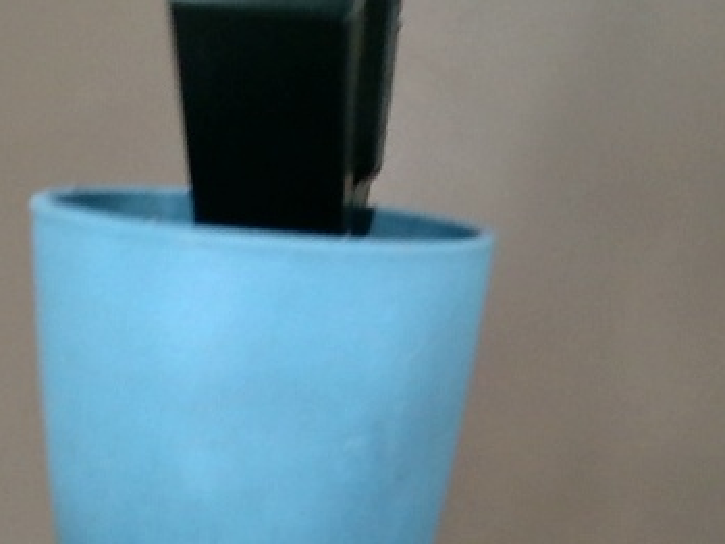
- Depth of the cup at (264, 497) from the viewer? Measure in centimeters. Return JSON.
- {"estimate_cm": 12.4}
- What distance is the spot at (142, 486) from the camera at? Measure in centimeters. Return JSON.
- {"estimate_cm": 12.5}
- Which would the camera see as farther away: the spot at (368, 23) or the spot at (75, 405)? Return JSON.
- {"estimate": "spot at (368, 23)"}
- How much is the distance from the spot at (142, 486) to the cup at (264, 497)? Measure in centimeters. Return JSON.
- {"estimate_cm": 2.0}
